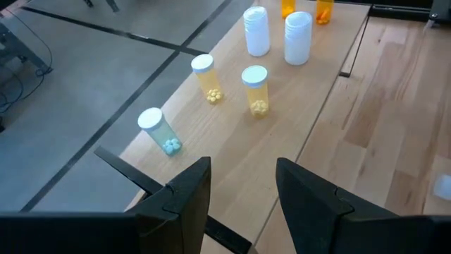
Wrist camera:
**Question:** can u tell if the white cap near (254,75) is left or right of gripper
**Answer:** Right!

**Question:** Tell me if the yellow medicine bottle near (202,63) is further right than the fingers.
**Answer:** no

**Question:** What advance is still needed to bring the fingertips level with the white cap near (254,75)?
**Answer:** 143 mm.

**Question:** 80 mm forward along the gripper axis — would that still leave it short of the yellow medicine bottle near (202,63)?
**Answer:** yes

**Question:** Quick one: in the hand's frame, is the white cap near (254,75) up or down from the tool line, and how far?
**Answer:** Nudge it 27 mm up.

